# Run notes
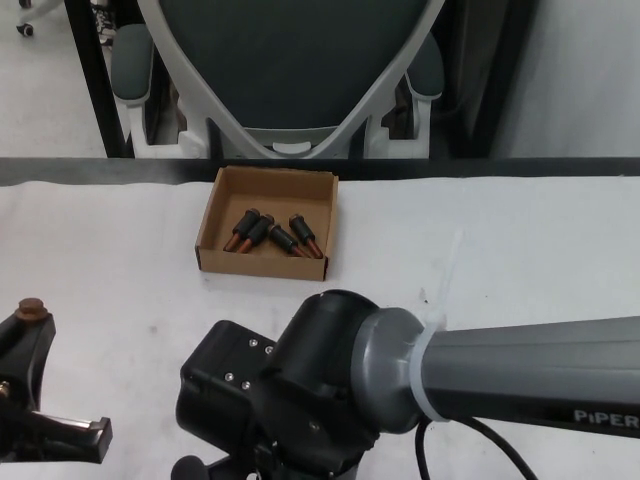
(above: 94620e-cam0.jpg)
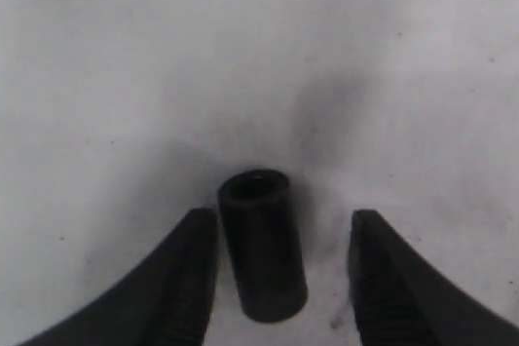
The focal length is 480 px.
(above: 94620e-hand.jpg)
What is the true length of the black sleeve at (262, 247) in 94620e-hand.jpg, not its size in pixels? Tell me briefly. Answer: I make the black sleeve at (262, 247) in 94620e-hand.jpg about 3.8 cm.
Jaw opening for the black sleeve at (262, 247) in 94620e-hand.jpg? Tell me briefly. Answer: I'd estimate 1.8 cm.
